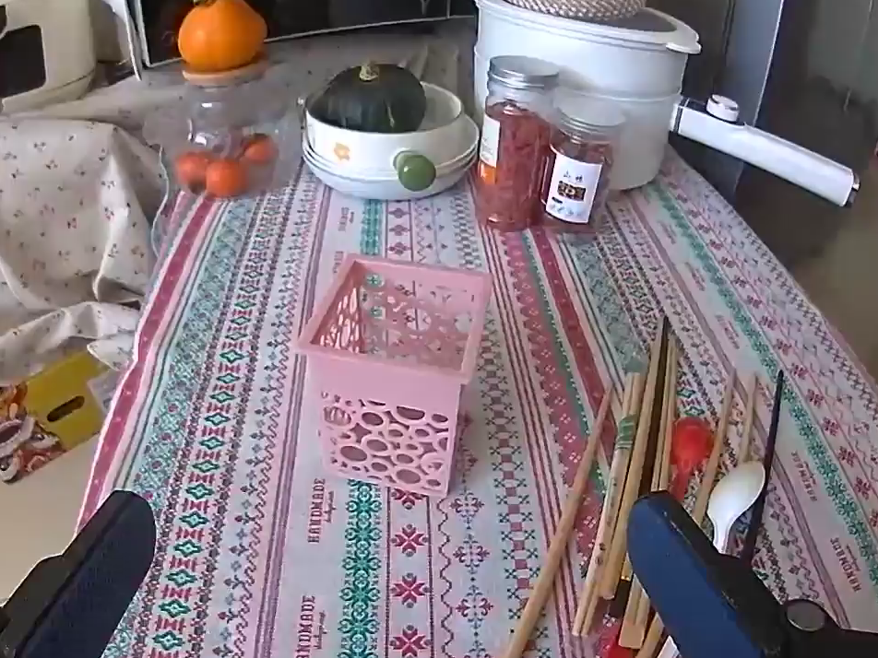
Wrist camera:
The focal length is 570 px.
What displacement of the green squash at 373,97, in camera-frame left/right, up/down and forward/back, would make it coincide with the pink basket at 393,338? Measure in millimeters. 19 mm to the right, then 217 mm down, then 161 mm back
Is the pink basket at 393,338 narrow enough to fit in a gripper that opens to 110 mm? Reply YES or NO. YES
